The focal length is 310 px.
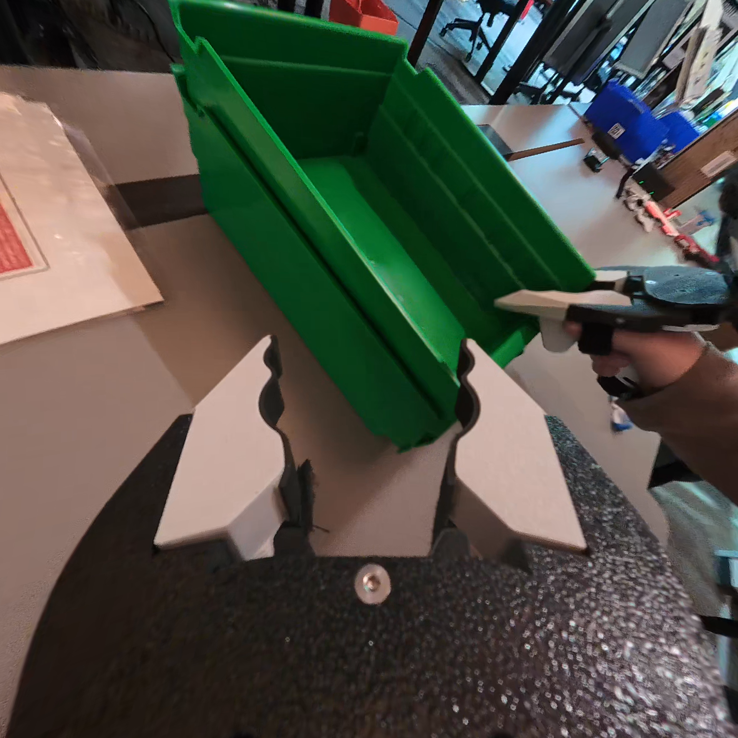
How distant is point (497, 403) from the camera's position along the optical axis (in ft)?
0.304

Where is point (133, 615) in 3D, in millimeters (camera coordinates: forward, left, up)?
(49, 37, -39)

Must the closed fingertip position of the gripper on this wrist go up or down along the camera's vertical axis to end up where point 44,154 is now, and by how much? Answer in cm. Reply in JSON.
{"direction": "up", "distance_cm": 15.5}

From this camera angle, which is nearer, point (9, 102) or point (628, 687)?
point (628, 687)

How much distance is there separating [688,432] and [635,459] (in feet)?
0.698

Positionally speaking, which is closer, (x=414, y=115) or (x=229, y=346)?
(x=229, y=346)

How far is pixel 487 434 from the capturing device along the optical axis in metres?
0.082

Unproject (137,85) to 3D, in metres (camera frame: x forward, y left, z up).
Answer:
(0.316, 0.236, 0.290)

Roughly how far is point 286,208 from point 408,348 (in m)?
0.113

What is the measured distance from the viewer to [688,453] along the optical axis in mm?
285

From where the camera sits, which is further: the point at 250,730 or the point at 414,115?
the point at 414,115

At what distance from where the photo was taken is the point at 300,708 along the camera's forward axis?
0.038 metres

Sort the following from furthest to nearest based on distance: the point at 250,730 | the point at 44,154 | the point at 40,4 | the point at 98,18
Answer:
the point at 98,18, the point at 40,4, the point at 44,154, the point at 250,730

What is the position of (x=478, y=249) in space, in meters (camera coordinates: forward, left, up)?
(0.318, -0.112, 0.123)

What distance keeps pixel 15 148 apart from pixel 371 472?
0.374 metres

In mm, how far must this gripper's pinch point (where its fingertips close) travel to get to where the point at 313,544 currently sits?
157

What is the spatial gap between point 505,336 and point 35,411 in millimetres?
349

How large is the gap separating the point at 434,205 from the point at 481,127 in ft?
1.926

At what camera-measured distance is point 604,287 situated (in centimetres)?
27.4

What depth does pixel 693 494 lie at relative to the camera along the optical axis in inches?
70.86

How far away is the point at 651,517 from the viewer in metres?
0.375

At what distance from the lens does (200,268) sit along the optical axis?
261mm

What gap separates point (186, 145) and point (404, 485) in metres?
0.388

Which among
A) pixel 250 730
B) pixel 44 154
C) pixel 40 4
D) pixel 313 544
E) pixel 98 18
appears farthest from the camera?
pixel 98 18

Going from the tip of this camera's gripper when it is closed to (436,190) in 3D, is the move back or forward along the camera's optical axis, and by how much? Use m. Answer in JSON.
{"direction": "forward", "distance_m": 0.168}

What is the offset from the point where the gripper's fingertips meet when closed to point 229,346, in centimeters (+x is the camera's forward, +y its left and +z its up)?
(9.3, 11.0, 0.3)

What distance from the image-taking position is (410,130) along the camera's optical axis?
31.0 cm
